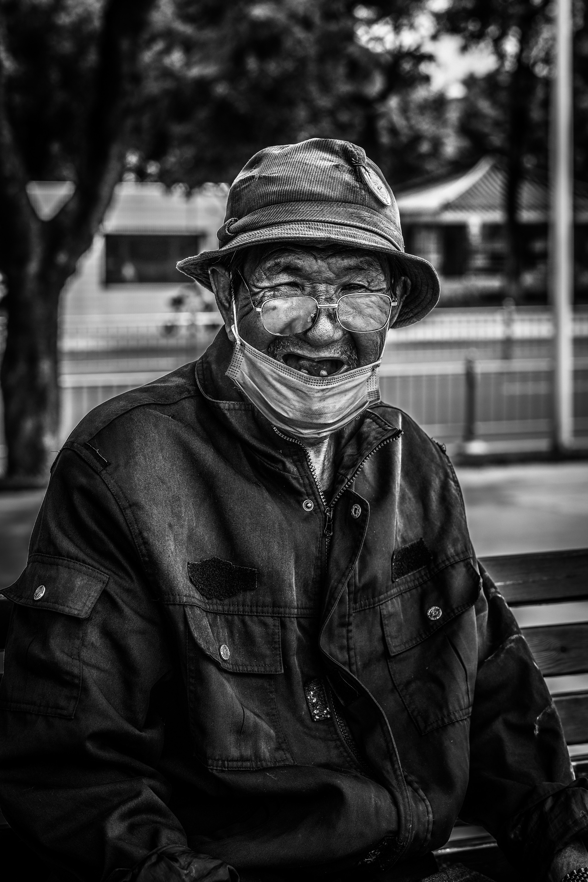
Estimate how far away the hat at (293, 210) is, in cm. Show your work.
Endpoints: (183, 259), (429, 312)
Real size ≈ 25.5 cm
Size in the image = √((429 - 183)² + (312 - 259)²) = 252 px
Focal length ≈ 2050 px
Distance from the camera = focal length × real size / size in the image = 2050 × 25.5 / 252 = 207.4 cm
